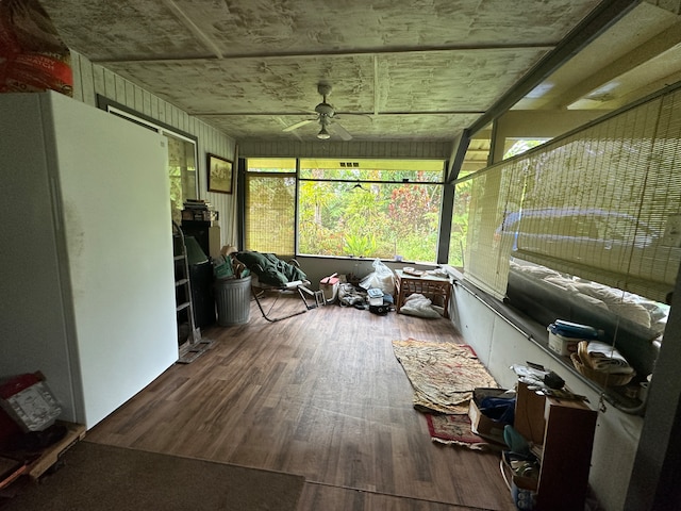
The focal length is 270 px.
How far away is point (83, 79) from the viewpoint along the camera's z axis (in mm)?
2254

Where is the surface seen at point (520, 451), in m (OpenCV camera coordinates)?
(1.02, 1.11, 1.54)

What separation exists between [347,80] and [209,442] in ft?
9.76

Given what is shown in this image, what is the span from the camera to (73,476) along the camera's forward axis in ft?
4.65

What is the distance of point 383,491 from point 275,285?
254 cm

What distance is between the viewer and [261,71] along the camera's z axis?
236cm

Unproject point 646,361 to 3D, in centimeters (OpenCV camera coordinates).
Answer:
(144, 50, 128)

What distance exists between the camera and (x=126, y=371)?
6.25 feet

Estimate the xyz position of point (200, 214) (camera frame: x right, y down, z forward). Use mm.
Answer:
(-1684, -493, 3273)

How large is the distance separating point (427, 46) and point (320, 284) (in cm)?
342

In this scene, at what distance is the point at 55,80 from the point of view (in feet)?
4.84

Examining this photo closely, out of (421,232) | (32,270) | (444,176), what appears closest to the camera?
(32,270)

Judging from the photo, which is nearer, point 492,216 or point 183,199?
point 492,216

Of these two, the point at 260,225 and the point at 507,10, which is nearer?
the point at 507,10

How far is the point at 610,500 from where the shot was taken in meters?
1.25

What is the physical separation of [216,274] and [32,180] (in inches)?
74.4

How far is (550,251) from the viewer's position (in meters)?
1.80

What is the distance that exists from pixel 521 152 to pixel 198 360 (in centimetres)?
338

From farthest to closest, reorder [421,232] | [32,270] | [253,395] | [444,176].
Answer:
[421,232] > [444,176] > [253,395] > [32,270]

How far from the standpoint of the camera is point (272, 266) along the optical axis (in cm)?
373

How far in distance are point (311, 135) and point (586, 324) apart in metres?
4.04

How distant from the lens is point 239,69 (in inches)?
91.7

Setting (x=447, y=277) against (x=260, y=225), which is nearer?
(x=447, y=277)
